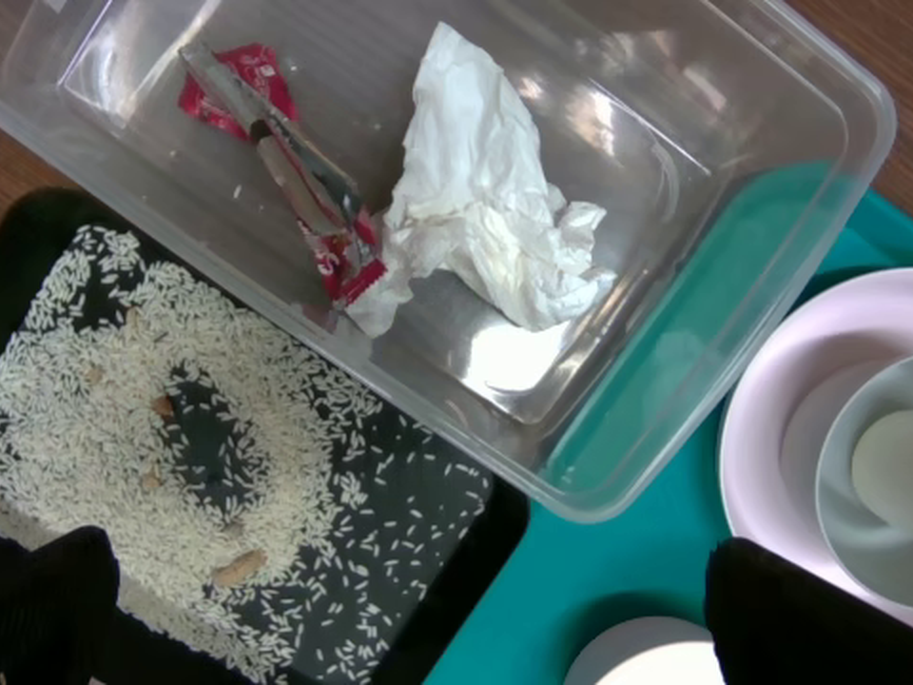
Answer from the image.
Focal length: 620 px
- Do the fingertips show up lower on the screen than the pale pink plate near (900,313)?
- yes
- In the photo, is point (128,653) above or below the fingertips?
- below
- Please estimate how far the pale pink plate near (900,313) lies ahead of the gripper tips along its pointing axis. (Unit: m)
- 0.215 m
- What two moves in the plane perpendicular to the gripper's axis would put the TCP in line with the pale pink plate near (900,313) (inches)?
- right 9.7 in; down 2.0 in
